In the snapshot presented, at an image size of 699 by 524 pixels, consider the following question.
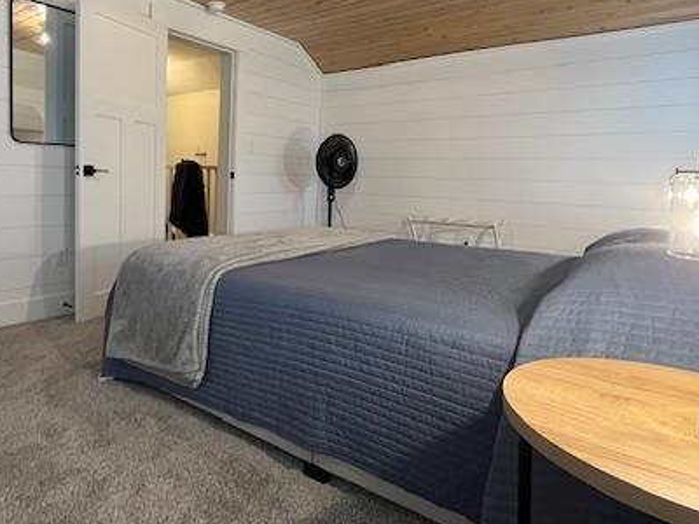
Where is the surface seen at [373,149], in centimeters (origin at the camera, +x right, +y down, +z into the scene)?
(20, -111, 460)

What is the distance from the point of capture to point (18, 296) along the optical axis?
265 cm

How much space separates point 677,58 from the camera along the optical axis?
11.3ft

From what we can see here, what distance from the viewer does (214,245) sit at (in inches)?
79.3

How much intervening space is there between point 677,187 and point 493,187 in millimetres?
3352

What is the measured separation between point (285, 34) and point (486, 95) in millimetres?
1855

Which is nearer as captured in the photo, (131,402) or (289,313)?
(289,313)

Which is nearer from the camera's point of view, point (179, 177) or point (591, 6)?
point (591, 6)

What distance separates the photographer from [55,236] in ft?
9.20

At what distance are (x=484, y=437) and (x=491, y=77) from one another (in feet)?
11.3

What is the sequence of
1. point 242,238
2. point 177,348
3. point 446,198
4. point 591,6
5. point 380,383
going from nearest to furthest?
point 380,383, point 177,348, point 242,238, point 591,6, point 446,198

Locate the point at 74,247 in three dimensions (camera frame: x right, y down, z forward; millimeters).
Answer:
(-1761, -92, 2771)

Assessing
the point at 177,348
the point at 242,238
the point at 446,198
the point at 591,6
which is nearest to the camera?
the point at 177,348

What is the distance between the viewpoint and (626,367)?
1053 mm

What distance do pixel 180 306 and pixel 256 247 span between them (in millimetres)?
470

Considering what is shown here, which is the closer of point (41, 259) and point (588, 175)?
point (41, 259)

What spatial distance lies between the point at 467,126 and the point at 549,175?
746 mm

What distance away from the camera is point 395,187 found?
454 centimetres

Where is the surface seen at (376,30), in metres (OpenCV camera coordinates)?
(0.21, -1.96, 3.88)

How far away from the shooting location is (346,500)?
150 cm

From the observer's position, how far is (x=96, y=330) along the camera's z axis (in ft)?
8.69

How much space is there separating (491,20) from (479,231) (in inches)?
65.6

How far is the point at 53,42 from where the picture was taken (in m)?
2.63
